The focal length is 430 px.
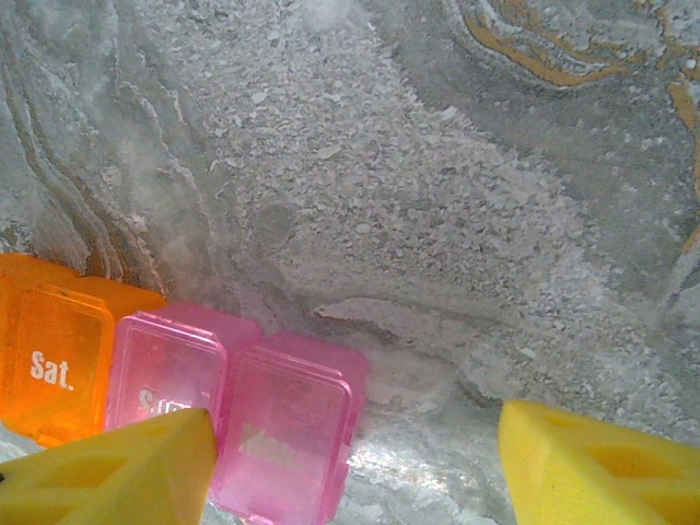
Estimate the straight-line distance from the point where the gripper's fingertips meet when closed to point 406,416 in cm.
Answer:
1.9

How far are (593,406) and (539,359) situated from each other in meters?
0.016

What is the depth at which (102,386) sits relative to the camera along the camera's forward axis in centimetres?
9.9

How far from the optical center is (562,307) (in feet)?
0.316

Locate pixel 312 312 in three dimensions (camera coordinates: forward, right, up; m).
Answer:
(0.110, -0.010, -0.013)

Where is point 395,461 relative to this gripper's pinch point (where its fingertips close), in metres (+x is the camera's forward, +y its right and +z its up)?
(0.016, 0.010, -0.015)

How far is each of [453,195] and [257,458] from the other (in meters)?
0.073

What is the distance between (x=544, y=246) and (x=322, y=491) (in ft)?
0.237

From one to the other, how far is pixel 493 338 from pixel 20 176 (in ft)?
0.464

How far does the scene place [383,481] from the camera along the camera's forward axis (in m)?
0.110

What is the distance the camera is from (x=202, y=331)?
0.095m

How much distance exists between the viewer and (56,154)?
0.122m

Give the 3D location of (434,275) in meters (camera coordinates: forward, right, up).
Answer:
(0.102, 0.020, -0.003)

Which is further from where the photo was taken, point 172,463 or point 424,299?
point 424,299

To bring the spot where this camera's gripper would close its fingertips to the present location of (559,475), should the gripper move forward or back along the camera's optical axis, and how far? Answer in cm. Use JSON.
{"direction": "back", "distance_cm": 2.5}

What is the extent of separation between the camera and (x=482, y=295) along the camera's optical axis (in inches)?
3.93

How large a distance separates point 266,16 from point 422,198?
59 mm

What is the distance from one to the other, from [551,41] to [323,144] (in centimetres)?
5.5

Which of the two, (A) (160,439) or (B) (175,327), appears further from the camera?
(B) (175,327)

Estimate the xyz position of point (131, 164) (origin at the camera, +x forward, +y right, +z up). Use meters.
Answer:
(0.117, -0.061, 0.027)

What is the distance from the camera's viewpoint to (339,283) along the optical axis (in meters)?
0.107

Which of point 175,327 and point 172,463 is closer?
point 172,463

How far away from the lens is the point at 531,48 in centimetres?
9.2

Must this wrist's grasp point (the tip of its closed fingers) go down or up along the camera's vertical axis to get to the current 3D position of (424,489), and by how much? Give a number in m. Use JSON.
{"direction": "down", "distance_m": 0.022}

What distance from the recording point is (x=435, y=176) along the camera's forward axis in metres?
0.099
